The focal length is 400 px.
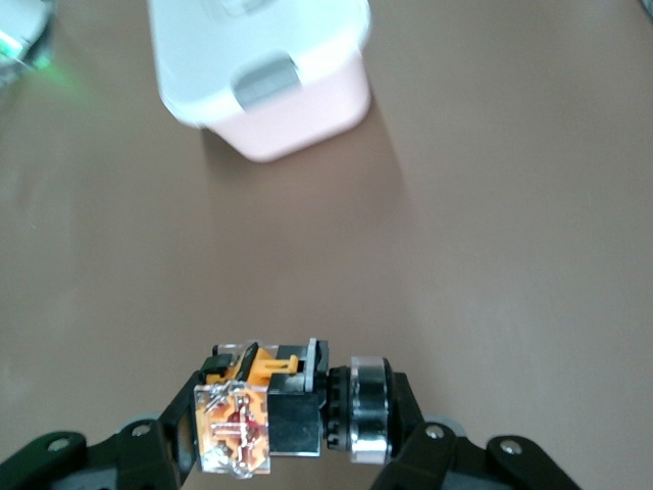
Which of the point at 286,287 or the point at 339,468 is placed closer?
the point at 339,468

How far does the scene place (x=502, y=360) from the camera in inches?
15.47

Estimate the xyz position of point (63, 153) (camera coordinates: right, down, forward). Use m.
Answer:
(-0.457, -0.160, 0.674)

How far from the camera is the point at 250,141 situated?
487 mm

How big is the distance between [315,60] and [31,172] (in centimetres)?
59.0

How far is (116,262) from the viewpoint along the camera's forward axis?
1.862 feet

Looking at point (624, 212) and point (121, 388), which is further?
point (121, 388)

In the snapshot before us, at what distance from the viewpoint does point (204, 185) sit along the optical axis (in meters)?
0.565

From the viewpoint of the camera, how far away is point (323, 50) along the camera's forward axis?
38.5 cm

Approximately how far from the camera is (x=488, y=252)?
16.83 inches

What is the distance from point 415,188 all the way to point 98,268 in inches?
18.26

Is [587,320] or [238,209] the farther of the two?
[238,209]

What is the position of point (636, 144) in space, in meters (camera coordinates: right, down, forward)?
(0.329, -0.109, 0.418)

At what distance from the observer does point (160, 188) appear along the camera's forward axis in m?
0.587

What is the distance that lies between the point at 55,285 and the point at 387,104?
550 millimetres

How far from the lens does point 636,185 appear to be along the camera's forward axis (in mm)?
406

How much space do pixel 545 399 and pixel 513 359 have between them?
0.143ft
